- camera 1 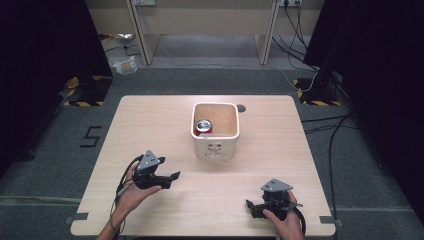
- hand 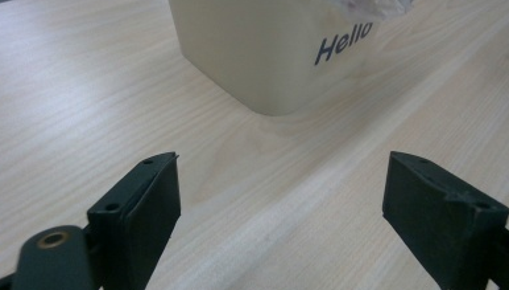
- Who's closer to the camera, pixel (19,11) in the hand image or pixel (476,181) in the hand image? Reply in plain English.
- Pixel (476,181) in the hand image is in front.
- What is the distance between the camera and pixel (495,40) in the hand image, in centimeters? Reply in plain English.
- I'd estimate 30.9 centimeters.
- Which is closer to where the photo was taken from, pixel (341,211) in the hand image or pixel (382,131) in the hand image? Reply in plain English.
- Pixel (341,211) in the hand image is closer to the camera.
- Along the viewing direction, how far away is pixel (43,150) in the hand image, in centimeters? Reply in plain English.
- About 20.0 centimeters from the camera.
